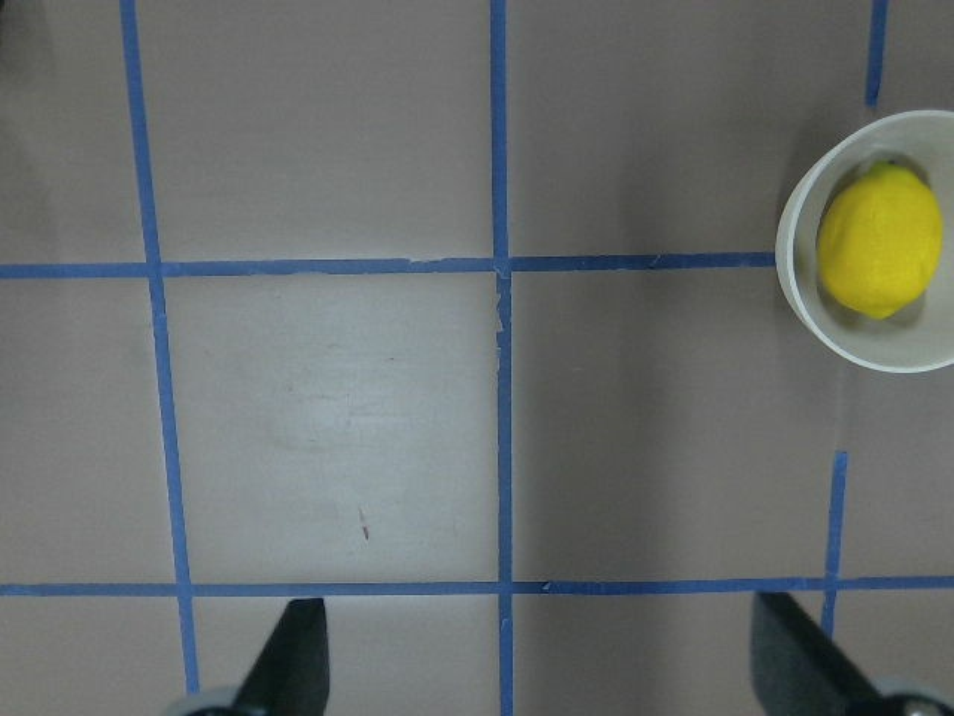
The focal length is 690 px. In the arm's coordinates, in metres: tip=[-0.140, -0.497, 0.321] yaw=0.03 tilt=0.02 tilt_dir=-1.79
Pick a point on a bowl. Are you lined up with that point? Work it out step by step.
Bowl: pixel (895, 351)
Spot straight below the gripper: (504, 378)
Error right in the image: about 0.246 m
Error up in the image: about 0.022 m
Image right, in the arm's axes = (cos(yaw), sin(yaw)) = (cos(0.03), sin(0.03)) = (1.000, 0.030)
Image up, in the arm's axes = (-sin(yaw), cos(yaw)) = (-0.030, 1.000)
Move = error right * image right + error up * image up = 0.246 * (1.000, 0.030) + 0.022 * (-0.030, 1.000) = (0.245, 0.029) m
New position = tip + move = (-0.140, -0.497) + (0.245, 0.029) = (0.105, -0.468) m
Distance to move = sqrt(0.245^2 + 0.029^2) = 0.247 m
Lined up (within 0.02 m)? 0.247 >= 0.02, so no
